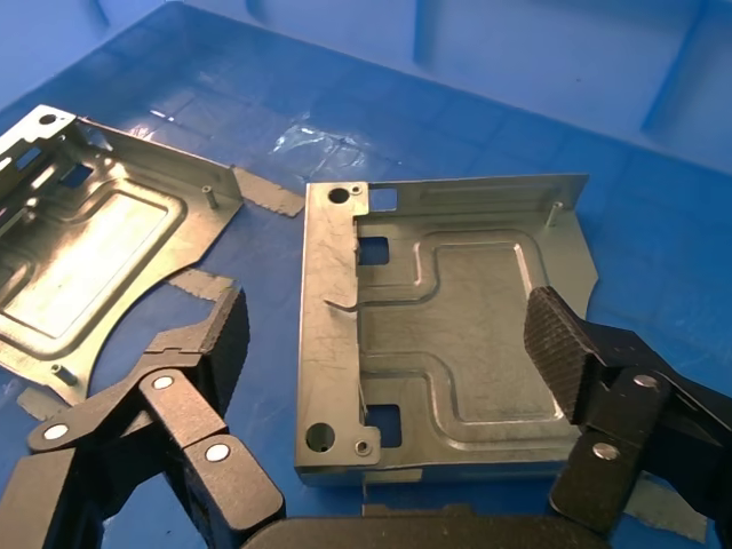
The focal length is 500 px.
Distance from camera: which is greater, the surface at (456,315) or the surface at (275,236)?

the surface at (275,236)

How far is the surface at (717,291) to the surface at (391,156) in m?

0.233 m

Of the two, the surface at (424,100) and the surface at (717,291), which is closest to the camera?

the surface at (717,291)

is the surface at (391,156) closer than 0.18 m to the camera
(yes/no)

no

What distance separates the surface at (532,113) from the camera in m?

0.407 m

